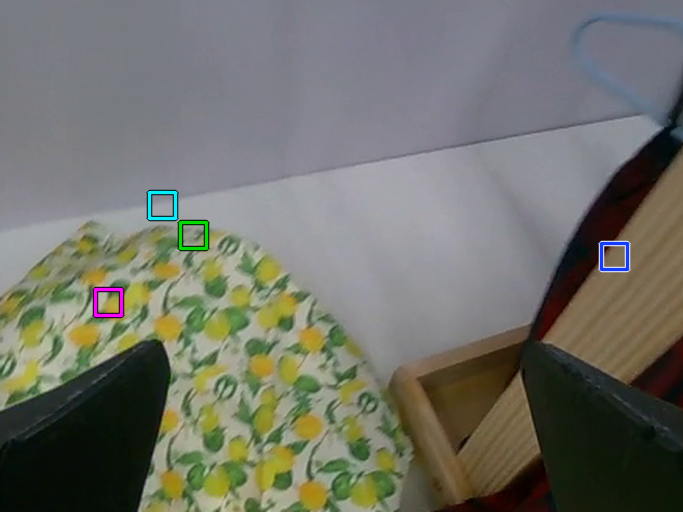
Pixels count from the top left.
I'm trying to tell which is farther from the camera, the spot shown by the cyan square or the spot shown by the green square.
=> the spot shown by the cyan square
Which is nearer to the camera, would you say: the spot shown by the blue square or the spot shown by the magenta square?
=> the spot shown by the blue square
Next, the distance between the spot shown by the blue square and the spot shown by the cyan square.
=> 54.1 cm
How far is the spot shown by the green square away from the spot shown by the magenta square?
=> 10.2 cm
